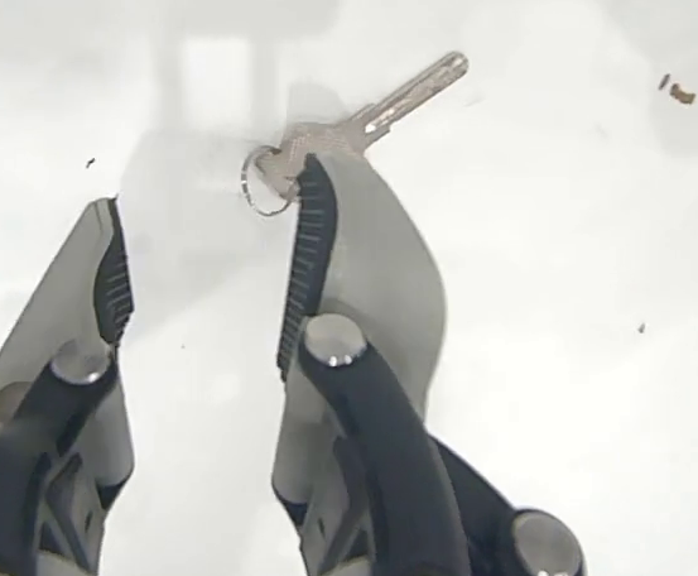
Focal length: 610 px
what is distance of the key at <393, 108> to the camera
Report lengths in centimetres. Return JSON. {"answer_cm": 17.2}
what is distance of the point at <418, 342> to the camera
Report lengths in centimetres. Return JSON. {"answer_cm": 10.1}
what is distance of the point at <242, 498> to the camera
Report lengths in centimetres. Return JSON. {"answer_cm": 24.0}
